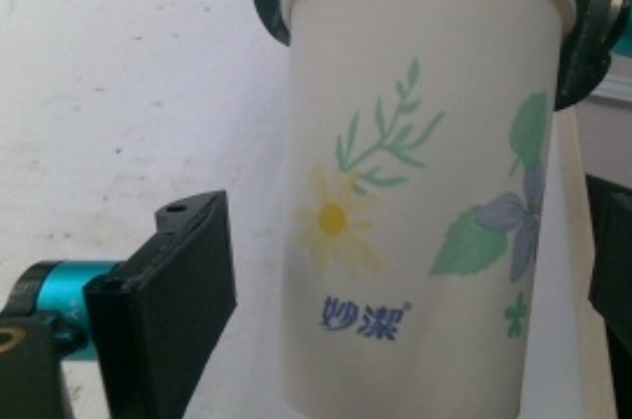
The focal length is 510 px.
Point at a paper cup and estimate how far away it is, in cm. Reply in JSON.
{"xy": [411, 206], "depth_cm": 7.3}
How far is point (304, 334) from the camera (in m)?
0.08
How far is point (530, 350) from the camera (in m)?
0.18
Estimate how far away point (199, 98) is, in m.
0.25
